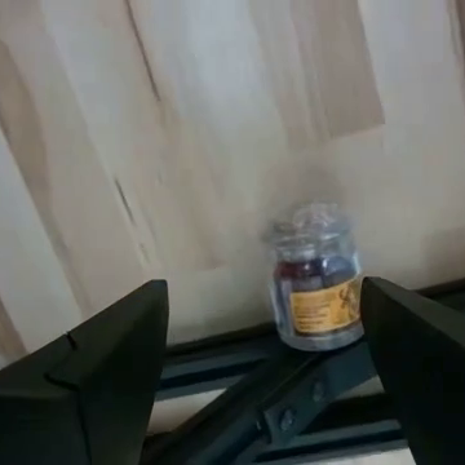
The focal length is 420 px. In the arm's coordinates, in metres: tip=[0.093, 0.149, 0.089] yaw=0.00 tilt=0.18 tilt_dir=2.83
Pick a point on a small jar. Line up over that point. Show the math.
Small jar: at (315, 270)
Where the gripper would land: (291, 208)
Offset right in the picture ≈ 0.012 m
Offset up in the picture ≈ -0.017 m
Picture right, in the arm's axes = (cos(yaw), sin(yaw)) = (cos(0.00), sin(0.00)) = (1.000, 0.000)
Picture up, in the arm's axes = (-sin(yaw), cos(yaw)) = (0.000, 1.000)
Move = offset right * picture right + offset up * picture up = 0.012 * (1.000, 0.000) + (-0.017) * (0.000, 1.000) = (0.012, -0.017) m
Goal = tip + move = (0.093, 0.149) + (0.012, -0.017) = (0.105, 0.132) m
Length of the move = sqrt(0.012^2 + (-0.017)^2) = 0.021 m
Already lined up (within 0.02 m)? 0.021 >= 0.02, so no
